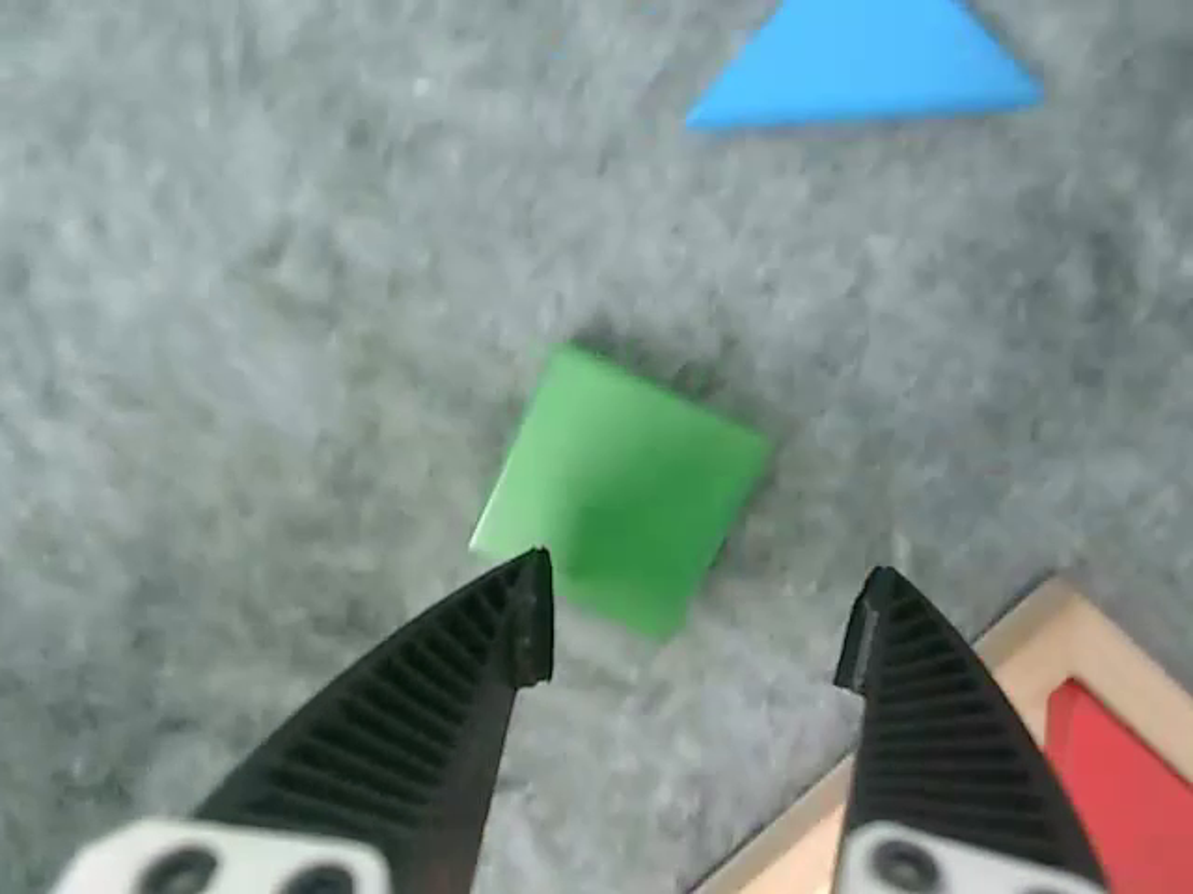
Query: need width of the green square
In cm, please.
Result: 3.6 centimetres.
